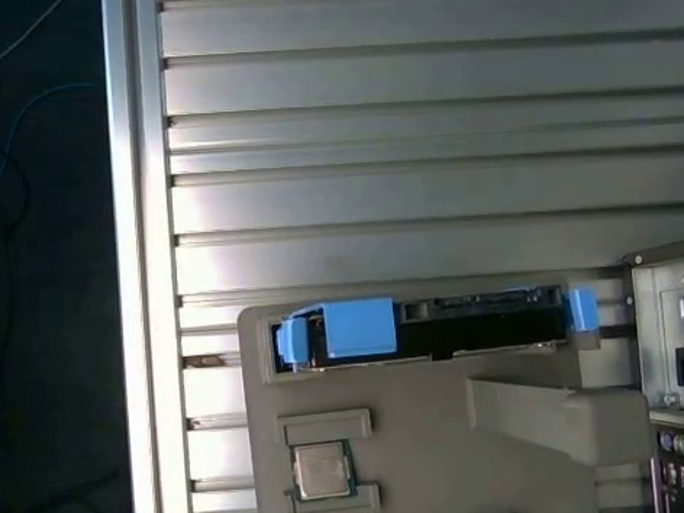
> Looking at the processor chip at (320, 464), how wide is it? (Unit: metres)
0.035 m
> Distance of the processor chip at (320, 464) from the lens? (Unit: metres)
0.355 m
